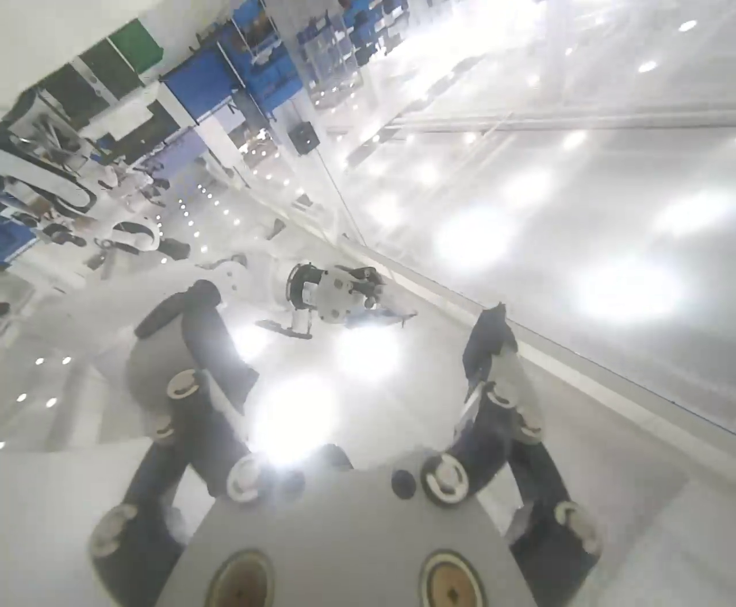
farther item, the spot at pixel (267, 187) vs the spot at pixel (658, 600): spot at pixel (267, 187)
range to the spot at pixel (627, 288) (meters): 2.1
the spot at pixel (658, 600) ↔ the spot at pixel (551, 540) distance (meters): 2.4
extra depth of the spot at pixel (610, 348) over the spot at pixel (551, 540) (meters): 2.1
nearest pick (the spot at pixel (656, 315), the spot at pixel (223, 202)): spot at pixel (656, 315)
3D distance between the spot at pixel (267, 187) and the spot at pixel (610, 348) (meters): 7.2
